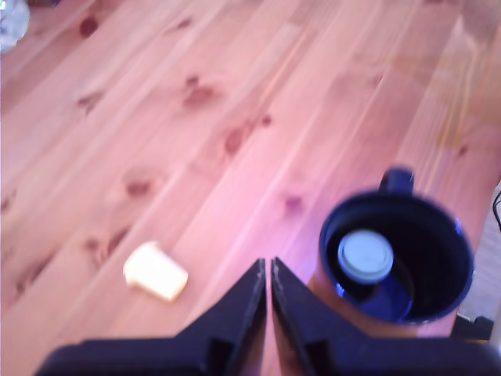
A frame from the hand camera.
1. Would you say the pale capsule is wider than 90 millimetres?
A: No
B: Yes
A: No
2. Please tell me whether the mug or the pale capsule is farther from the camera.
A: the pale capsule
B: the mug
A: the pale capsule
